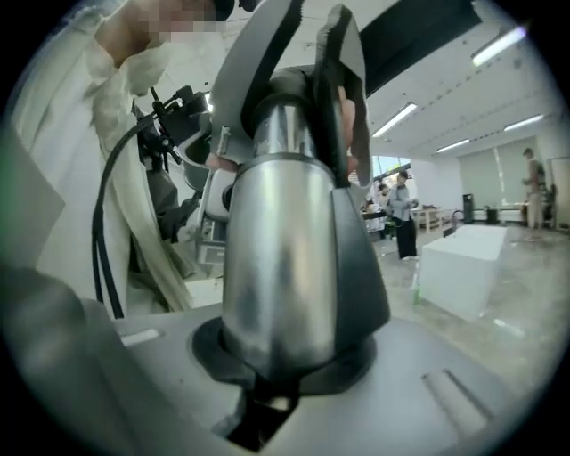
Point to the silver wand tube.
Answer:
(285, 259)

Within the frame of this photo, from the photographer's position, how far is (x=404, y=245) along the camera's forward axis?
193.3 cm

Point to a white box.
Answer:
(468,268)
